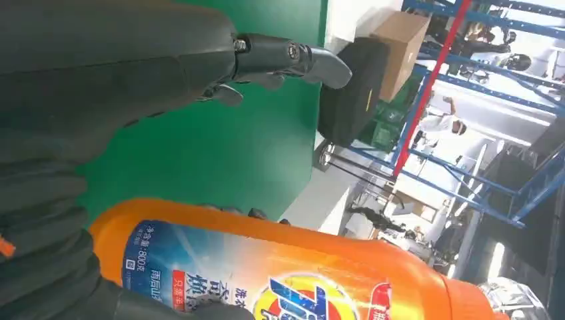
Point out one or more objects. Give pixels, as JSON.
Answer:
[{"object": "bottle", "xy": [280, 273]}]

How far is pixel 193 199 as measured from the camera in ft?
1.60

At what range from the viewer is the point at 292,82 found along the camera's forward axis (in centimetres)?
59.6
